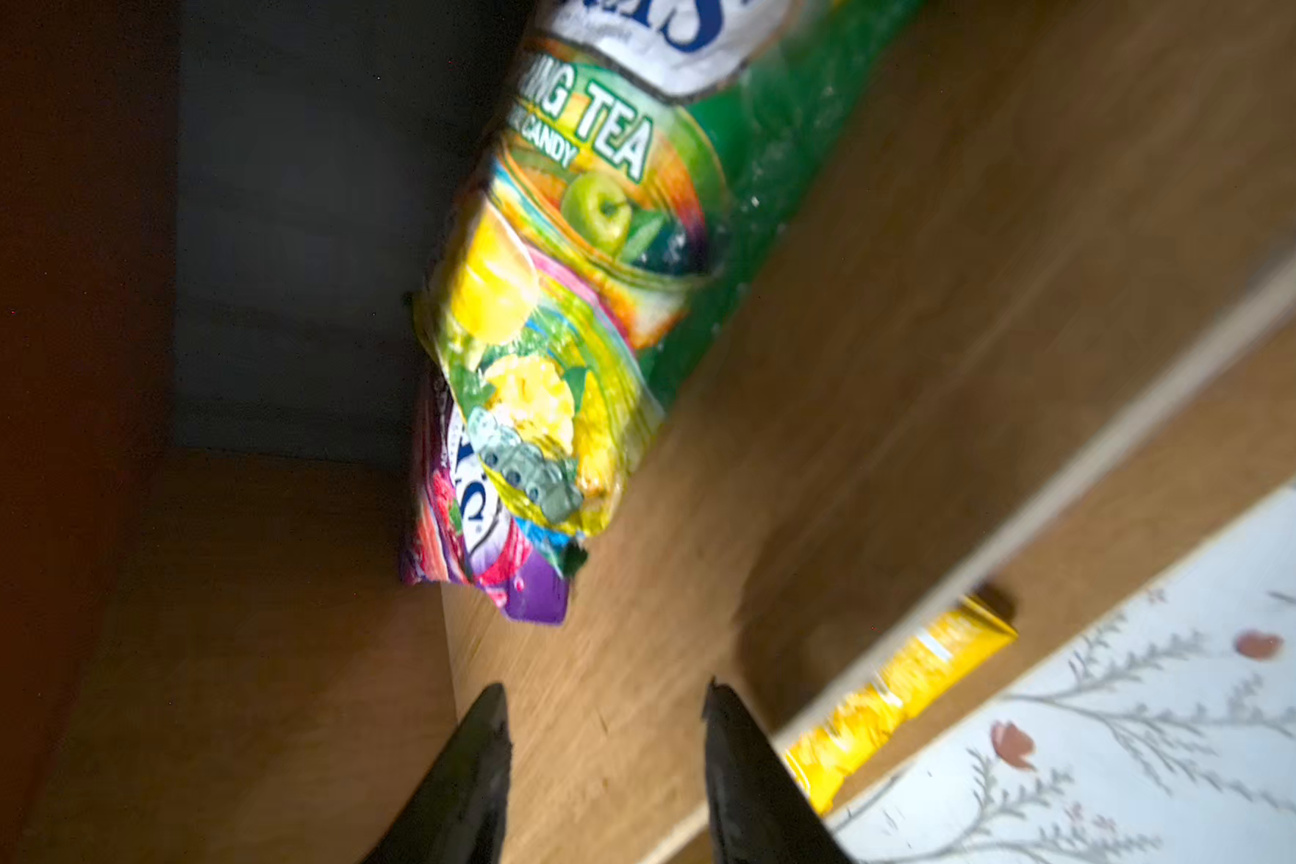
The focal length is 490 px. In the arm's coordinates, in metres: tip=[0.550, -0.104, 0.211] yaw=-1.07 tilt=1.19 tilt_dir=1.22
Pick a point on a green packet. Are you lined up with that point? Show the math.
Green packet: pixel (670, 120)
Going straight down, the gripper lands at: (998, 657)
Gap right in the picture ≈ 0.030 m, ignoring height (the point only appears left of the landing spot because of the viewpoint)
Gap up in the picture ≈ 0.107 m
Picture right, in the arm's axes = (cos(yaw), sin(yaw)) = (cos(-1.07), sin(-1.07)) = (0.480, -0.877)
Picture up, in the arm's axes = (-sin(yaw), cos(yaw)) = (0.877, 0.480)
Move = gap right × picture right + gap up × picture up = 0.030 × (0.480, -0.877) + 0.107 × (0.877, 0.480) = (0.108, 0.025) m
Goal = tip + move = (0.550, -0.104) + (0.108, 0.025) = (0.658, -0.079) m
Length of the move = √(0.108² + 0.025²) = 0.111 m
Lined up (within 0.02 m)? 0.111 ≥ 0.02, so no
